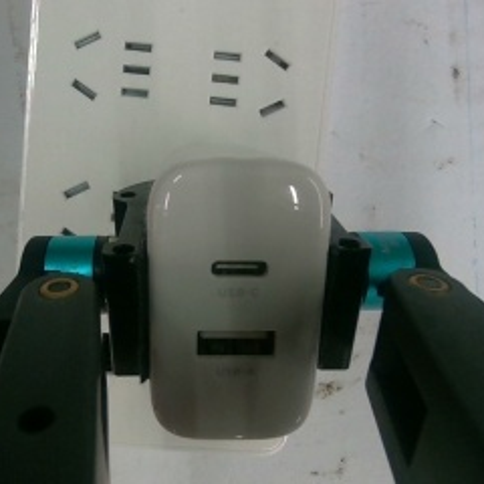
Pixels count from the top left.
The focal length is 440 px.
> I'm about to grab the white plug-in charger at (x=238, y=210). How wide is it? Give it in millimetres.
34 mm
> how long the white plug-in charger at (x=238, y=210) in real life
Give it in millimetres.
57 mm
